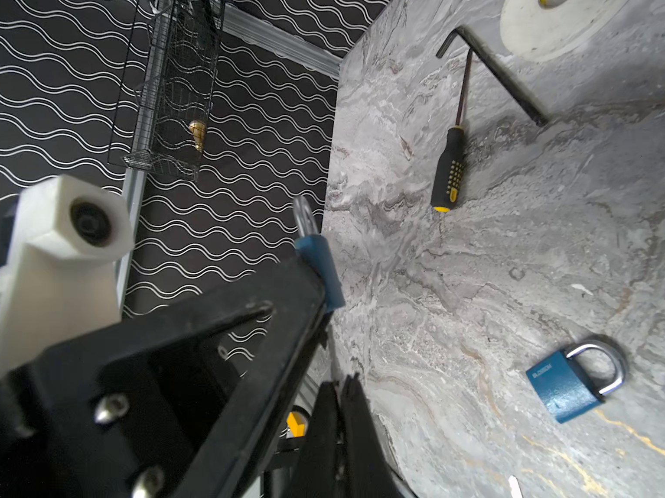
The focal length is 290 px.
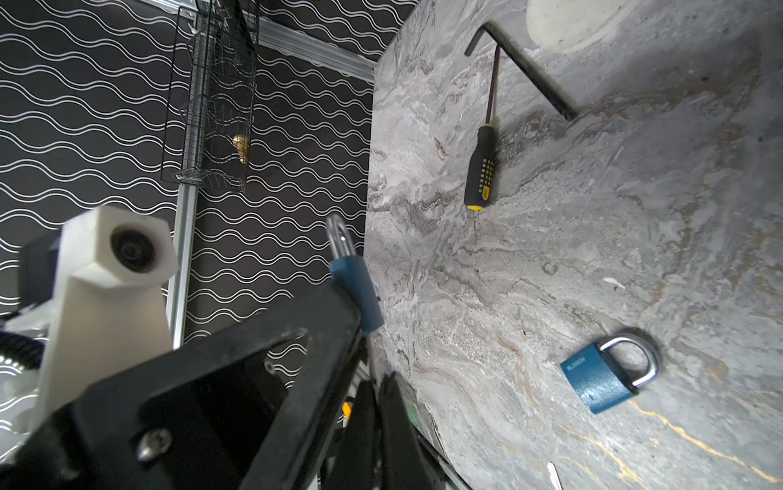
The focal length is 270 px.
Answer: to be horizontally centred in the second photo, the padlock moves left.
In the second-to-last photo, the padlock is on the right.
